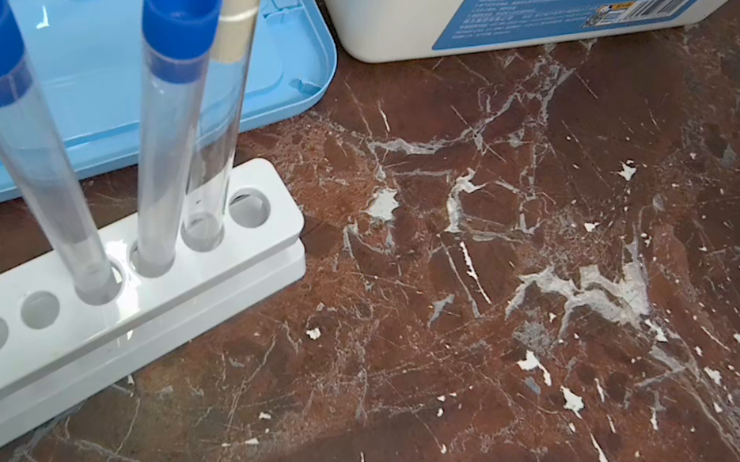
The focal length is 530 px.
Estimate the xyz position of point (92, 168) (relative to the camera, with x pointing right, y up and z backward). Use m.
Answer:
(-0.134, 0.028, -0.235)

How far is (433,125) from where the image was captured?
32.8 cm

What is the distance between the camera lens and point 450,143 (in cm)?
32.6

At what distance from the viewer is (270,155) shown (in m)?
0.28

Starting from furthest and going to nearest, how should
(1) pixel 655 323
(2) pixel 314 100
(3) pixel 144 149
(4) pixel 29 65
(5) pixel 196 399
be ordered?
(1) pixel 655 323
(2) pixel 314 100
(5) pixel 196 399
(3) pixel 144 149
(4) pixel 29 65

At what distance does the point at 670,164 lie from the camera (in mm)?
373

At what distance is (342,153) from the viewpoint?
29.9 centimetres

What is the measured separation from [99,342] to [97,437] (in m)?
0.05

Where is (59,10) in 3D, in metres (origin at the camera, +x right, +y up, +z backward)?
(-0.175, 0.118, -0.268)

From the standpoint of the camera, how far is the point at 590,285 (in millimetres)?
317

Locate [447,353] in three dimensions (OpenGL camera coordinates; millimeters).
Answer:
(34, -54, -274)

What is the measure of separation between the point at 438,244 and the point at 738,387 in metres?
0.16

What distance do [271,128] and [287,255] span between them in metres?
0.08

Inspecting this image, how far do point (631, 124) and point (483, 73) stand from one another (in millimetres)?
97

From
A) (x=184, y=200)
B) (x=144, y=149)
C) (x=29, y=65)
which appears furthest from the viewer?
(x=184, y=200)

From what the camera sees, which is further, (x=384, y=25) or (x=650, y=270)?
(x=650, y=270)

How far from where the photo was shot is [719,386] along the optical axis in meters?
0.32

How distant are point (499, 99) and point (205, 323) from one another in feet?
0.73

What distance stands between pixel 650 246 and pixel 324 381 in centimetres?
20.4

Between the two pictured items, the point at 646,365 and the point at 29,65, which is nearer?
the point at 29,65

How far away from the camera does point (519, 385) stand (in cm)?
27.9

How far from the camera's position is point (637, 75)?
1.307 ft

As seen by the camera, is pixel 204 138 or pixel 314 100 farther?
pixel 314 100
